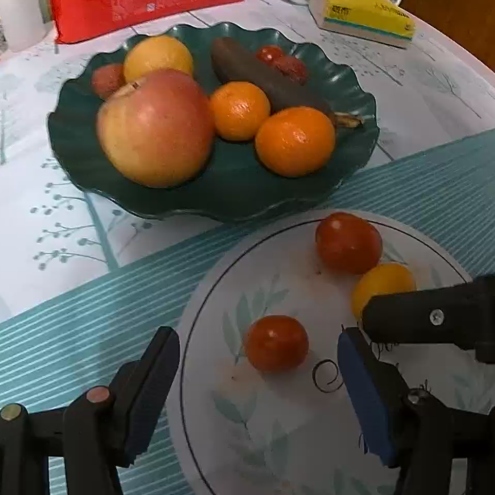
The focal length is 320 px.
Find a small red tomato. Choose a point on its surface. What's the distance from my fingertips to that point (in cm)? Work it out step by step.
Where the fingertips would meet: at (253, 336), depth ≈ 13.1 cm
Small red tomato: at (276, 343), depth ≈ 12.4 cm
Forward = object depth - fingertip depth = 12.4 - 13.1 = -0.7 cm
Right of the fingertips ≈ 0.9 cm
Down from the fingertips ≈ 0.2 cm
Total distance = √(forward² + right² + down²) = √((-0.7)² + 0.9² + 0.2²) = 1.2 cm
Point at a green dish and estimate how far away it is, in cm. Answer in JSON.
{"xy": [215, 193], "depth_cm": 17.6}
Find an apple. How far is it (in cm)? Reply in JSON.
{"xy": [155, 127], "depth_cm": 13.7}
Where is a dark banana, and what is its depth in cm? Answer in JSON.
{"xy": [267, 78], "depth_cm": 19.0}
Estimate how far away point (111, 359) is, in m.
0.134
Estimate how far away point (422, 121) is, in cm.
25.7
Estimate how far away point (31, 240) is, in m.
0.157
